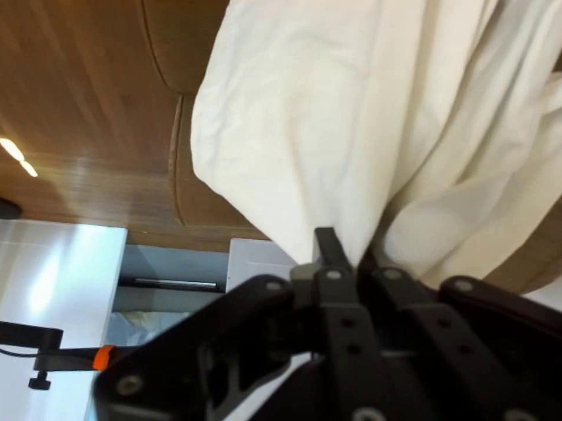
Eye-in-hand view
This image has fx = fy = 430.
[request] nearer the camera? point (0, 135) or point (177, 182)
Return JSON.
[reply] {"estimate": "point (177, 182)"}
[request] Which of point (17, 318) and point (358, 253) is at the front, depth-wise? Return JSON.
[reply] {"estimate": "point (358, 253)"}
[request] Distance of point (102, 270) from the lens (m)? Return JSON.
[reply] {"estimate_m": 3.70}
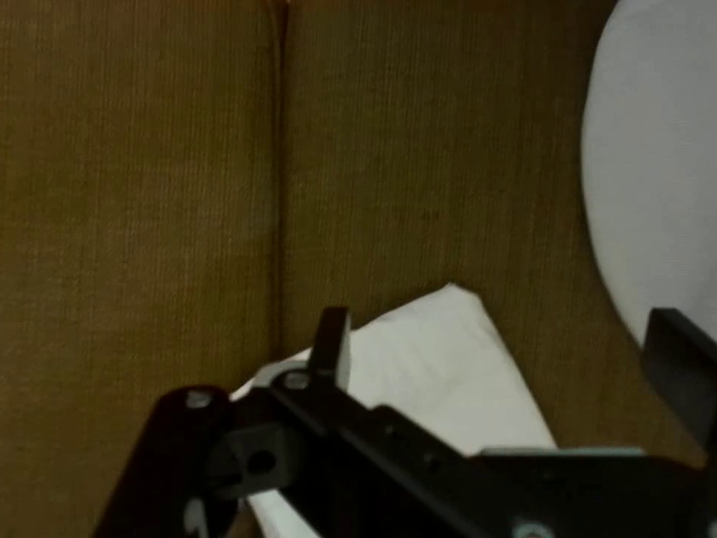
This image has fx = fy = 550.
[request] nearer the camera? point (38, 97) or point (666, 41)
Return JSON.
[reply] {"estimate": "point (666, 41)"}
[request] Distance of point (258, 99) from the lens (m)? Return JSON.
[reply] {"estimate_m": 0.47}
